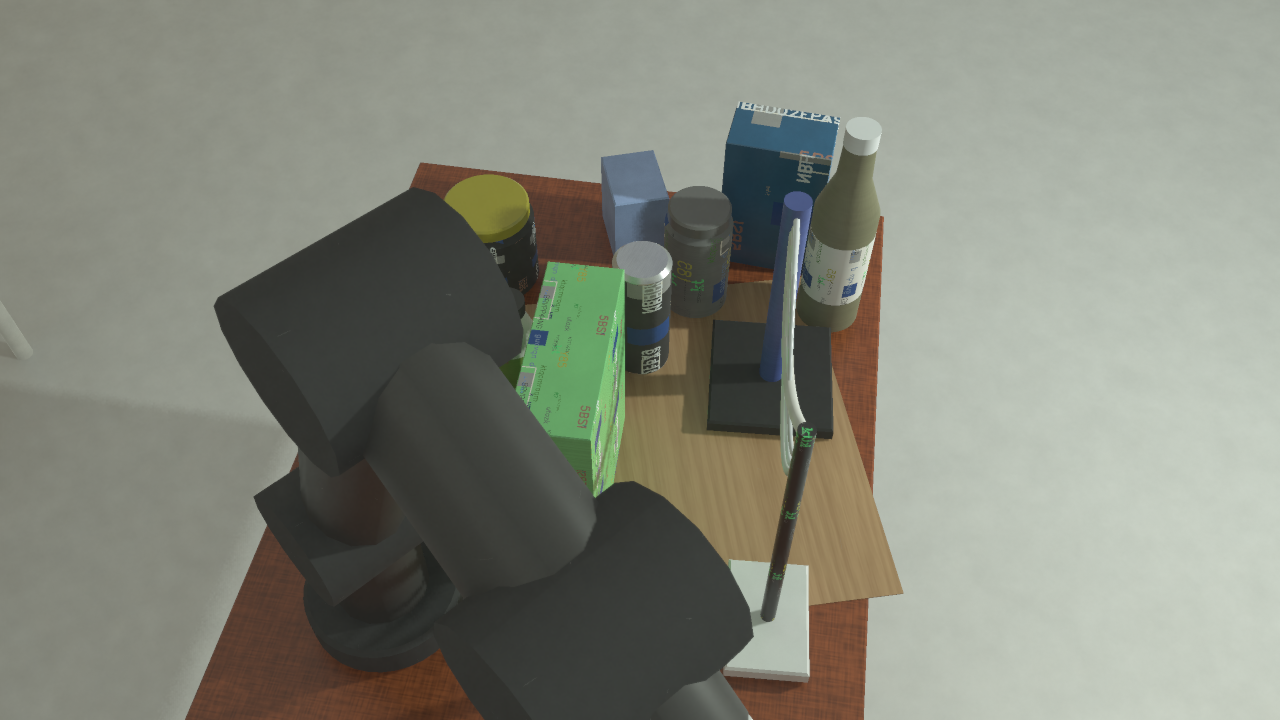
sensor-to-box at (771,171) distance - 1.07 metres.
direct distance the box at (771,171)–the jar at (698,249) - 0.11 metres.
the bottle at (842,233) depth - 1.01 metres.
nearer the camera, the jar at (698,249) or the point at (222,355) - The jar at (698,249).
viewer distance to the can at (645,304) - 1.00 metres.
